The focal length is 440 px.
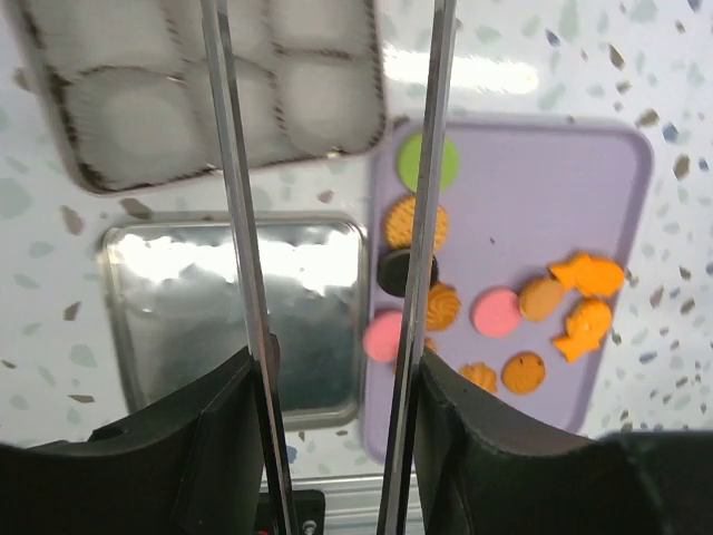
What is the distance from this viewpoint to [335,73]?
0.279 metres

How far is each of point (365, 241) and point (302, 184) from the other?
0.063m

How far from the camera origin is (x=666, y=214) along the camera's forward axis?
36.9cm

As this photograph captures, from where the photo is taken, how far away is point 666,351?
1.400ft

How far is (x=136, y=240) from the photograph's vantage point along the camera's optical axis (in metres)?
0.302

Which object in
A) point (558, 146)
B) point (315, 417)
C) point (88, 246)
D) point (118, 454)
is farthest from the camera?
point (315, 417)

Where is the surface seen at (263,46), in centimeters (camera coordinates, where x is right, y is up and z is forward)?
(-6.0, 13.4, 25.7)

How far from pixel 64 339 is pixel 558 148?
0.398 m

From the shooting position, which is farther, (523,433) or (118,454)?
(523,433)

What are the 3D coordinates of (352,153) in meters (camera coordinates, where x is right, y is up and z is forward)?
(-0.007, 0.073, 0.270)

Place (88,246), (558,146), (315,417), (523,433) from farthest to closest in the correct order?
(315,417), (558,146), (88,246), (523,433)

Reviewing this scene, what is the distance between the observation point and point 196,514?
0.070 m

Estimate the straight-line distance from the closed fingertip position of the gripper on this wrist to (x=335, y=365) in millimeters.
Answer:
224

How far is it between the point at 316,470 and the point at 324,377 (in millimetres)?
105

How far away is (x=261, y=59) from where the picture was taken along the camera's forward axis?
260 mm

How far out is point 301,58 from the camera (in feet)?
0.892

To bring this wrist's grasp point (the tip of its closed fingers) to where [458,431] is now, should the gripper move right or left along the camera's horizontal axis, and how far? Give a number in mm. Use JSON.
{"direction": "right", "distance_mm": 24}

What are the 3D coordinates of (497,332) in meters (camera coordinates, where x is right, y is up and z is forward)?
(0.114, -0.052, 0.369)

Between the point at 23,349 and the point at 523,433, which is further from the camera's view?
the point at 23,349

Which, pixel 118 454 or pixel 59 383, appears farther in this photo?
pixel 59 383

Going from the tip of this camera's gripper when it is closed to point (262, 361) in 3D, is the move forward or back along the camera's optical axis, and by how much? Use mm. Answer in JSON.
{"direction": "back", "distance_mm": 32}

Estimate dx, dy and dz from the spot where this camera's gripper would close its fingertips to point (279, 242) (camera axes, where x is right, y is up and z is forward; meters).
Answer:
(-0.054, 0.045, 0.171)

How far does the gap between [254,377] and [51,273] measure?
10.72 inches

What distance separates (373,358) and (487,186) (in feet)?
0.521

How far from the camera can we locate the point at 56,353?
322mm

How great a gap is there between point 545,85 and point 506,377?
0.801ft

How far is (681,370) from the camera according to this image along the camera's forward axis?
43.9 cm
